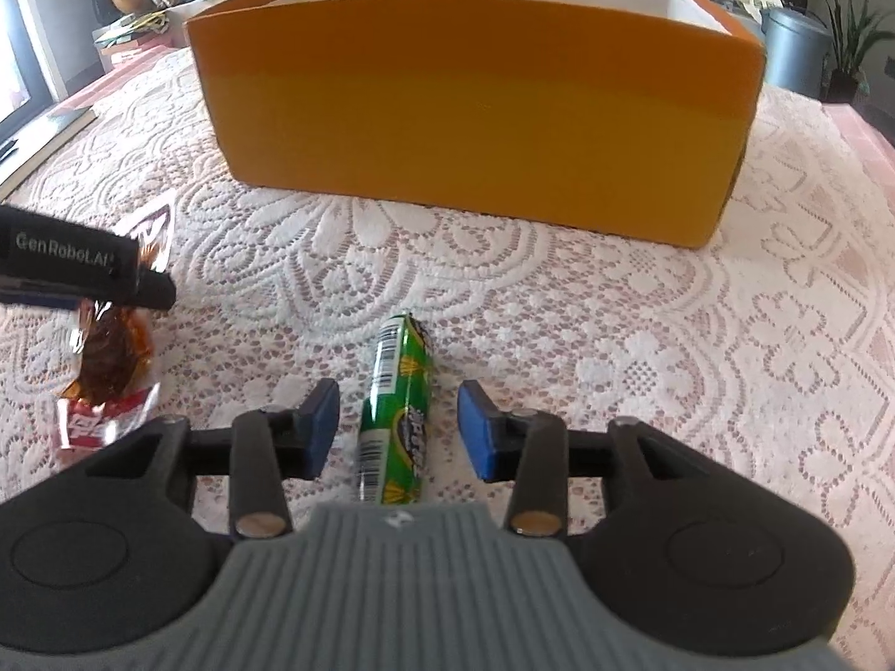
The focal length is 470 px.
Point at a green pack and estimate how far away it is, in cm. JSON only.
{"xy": [394, 415], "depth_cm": 14.7}
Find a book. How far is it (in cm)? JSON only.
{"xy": [22, 155], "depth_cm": 38.7}
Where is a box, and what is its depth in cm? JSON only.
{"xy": [561, 90], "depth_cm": 18.3}
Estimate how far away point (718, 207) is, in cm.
19.3
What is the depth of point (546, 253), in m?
0.226
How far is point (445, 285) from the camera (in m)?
0.217
